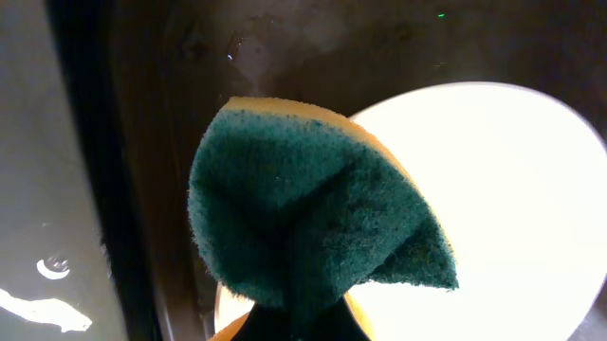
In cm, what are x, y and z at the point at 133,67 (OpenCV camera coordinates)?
(-5.8, -3.5, 10.2)

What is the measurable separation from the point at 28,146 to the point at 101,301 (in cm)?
6.8

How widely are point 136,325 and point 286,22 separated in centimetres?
14.2

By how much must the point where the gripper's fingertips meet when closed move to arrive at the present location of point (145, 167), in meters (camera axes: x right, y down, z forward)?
(-0.058, -0.035, 0.018)

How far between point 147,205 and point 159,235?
0.01 metres

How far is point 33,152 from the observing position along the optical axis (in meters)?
0.10

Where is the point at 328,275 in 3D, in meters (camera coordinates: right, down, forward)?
(0.006, 0.026, 0.076)

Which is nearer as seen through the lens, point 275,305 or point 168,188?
point 275,305

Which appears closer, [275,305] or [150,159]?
[275,305]

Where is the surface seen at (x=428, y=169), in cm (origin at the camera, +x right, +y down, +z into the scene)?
(5.4, -0.1, 13.3)

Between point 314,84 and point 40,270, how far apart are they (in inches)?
5.05

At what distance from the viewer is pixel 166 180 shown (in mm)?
117

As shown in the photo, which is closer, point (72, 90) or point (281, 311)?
point (281, 311)

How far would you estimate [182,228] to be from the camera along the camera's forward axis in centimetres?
12.5

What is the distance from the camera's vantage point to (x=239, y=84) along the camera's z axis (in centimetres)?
11.4

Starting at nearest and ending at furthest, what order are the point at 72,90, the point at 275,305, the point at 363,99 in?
1. the point at 275,305
2. the point at 72,90
3. the point at 363,99

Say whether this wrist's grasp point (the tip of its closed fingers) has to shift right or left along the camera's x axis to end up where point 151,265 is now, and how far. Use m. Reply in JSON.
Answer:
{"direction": "left", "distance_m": 0.063}

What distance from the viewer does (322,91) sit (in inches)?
4.75

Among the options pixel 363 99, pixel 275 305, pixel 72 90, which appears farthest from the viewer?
pixel 363 99

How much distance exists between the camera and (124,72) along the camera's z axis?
10.2 cm

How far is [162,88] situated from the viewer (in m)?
0.11

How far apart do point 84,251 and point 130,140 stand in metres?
0.05

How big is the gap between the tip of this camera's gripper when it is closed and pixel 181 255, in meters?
0.06

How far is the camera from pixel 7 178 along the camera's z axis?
0.10 m

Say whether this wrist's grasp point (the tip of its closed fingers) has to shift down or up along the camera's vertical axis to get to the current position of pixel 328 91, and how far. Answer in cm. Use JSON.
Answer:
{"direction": "up", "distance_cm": 6.5}

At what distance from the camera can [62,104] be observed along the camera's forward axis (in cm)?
10.1

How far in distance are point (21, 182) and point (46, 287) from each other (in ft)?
0.15
